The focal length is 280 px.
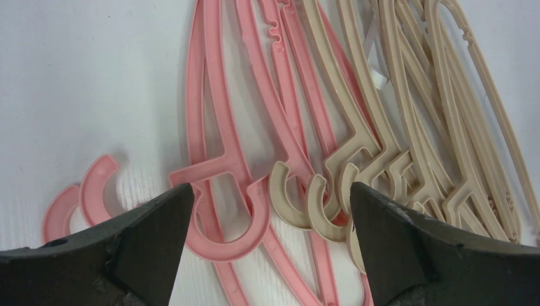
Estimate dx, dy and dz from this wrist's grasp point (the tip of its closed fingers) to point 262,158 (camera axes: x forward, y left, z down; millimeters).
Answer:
(115, 10, -14)

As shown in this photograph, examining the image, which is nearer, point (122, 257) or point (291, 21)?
point (122, 257)

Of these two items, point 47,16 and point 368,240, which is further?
point 47,16

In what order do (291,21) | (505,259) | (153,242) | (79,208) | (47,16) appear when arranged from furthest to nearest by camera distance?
(291,21) > (47,16) > (79,208) > (153,242) > (505,259)

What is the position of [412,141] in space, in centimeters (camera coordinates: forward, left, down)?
(27.4, -13.8, -1.2)

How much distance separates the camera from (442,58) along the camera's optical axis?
0.30 meters

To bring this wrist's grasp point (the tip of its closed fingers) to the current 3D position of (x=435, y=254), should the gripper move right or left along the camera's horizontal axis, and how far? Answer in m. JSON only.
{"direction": "right", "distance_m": 0.044}

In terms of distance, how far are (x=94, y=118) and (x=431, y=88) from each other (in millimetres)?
337

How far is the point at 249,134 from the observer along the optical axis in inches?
10.34

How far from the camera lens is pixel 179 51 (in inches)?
9.79

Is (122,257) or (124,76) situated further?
(124,76)

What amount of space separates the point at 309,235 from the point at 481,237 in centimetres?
19.8

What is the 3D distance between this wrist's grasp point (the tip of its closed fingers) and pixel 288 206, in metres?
0.10

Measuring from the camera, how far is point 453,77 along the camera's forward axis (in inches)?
12.38

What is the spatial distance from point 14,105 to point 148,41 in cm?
11.2

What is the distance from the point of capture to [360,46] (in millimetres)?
278

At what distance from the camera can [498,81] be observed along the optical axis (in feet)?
1.24

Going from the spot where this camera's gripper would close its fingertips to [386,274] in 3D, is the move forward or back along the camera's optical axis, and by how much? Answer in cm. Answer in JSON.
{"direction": "back", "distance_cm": 4.7}

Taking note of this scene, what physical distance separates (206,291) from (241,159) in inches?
4.72

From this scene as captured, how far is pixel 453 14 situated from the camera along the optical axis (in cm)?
32.0

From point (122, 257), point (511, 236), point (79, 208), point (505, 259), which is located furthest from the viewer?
point (511, 236)

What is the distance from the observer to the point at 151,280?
9.8cm

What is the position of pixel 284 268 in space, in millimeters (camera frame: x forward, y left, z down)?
(255, -10, 107)

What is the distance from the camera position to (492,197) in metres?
0.34

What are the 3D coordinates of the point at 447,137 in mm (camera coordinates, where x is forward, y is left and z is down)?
(314, -200, -19)

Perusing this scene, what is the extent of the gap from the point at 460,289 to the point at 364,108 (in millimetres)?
245

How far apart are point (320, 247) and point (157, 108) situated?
19.8cm
